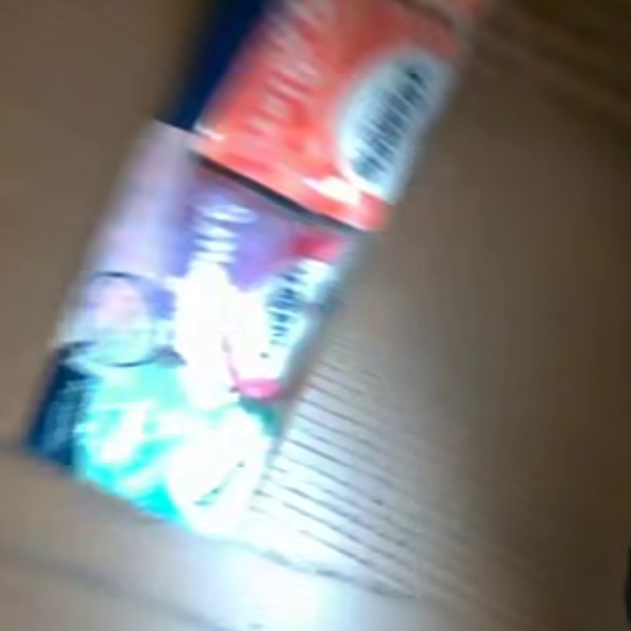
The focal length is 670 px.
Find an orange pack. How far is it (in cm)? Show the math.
Location: (337, 85)
Endpoints: (244, 50), (418, 137)
Apparent size = √((418 - 244)² + (137 - 50)²) = 195 px
Actual size ≈ 4.6 cm
Depth = focal length · actual size / apparent size = 670 · 4.6 / 195 = 15.8 cm
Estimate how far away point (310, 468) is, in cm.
24.8
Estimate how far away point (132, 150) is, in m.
0.226
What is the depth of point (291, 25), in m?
0.152
